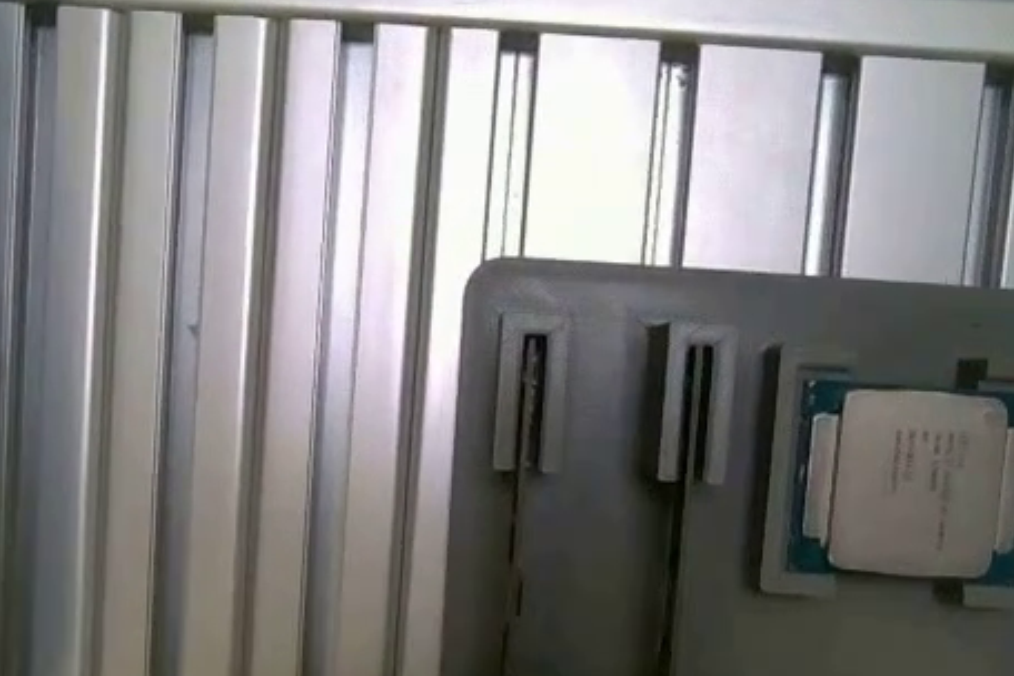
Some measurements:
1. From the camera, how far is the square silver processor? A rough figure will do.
20 centimeters
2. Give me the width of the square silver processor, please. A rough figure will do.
4 centimeters
